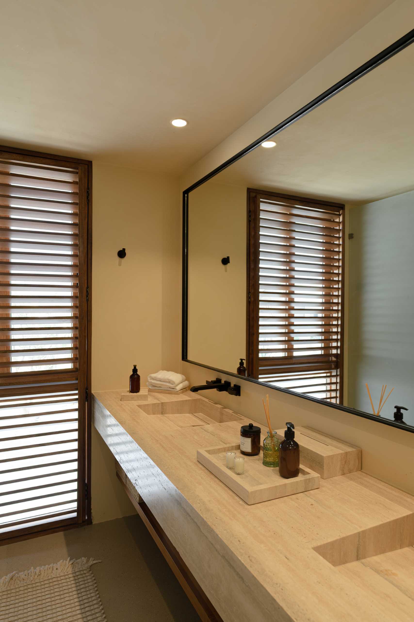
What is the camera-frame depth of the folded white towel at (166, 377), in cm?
274.6
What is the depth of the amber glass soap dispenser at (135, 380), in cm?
268.9
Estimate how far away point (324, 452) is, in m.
1.482
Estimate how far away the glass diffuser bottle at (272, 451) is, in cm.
149.4
